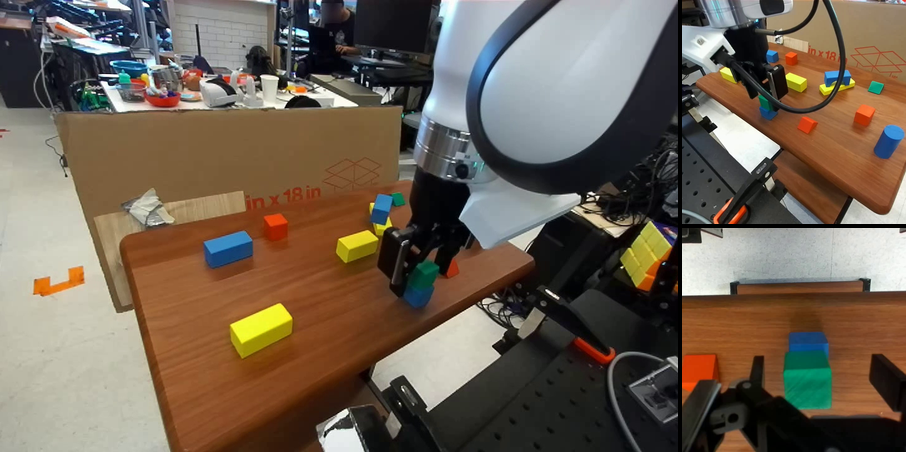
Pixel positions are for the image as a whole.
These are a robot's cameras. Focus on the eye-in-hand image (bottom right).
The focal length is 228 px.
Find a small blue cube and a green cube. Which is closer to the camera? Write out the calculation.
Small blue cube: at (808, 338), depth: about 18.2 cm
Green cube: at (807, 388), depth: about 15.1 cm
Comparison: 15.1 < 18.2
Closer to the camera: green cube
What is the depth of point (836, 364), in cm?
20.6
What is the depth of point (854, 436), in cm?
8.3
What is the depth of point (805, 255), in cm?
89.8
